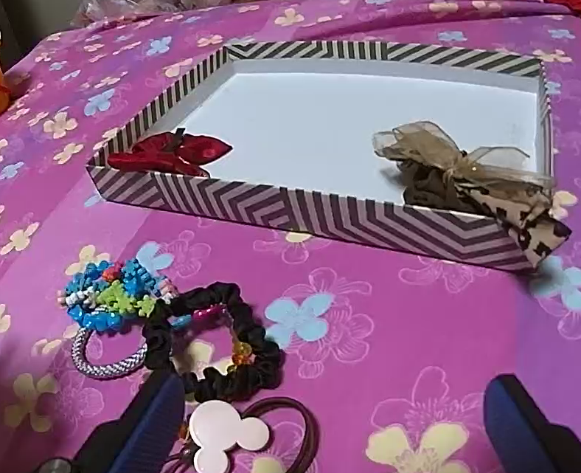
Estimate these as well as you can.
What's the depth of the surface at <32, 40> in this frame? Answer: 158.5 centimeters.
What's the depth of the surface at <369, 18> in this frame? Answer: 50.7 centimeters.
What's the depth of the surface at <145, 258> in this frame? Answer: 29.2 centimeters.
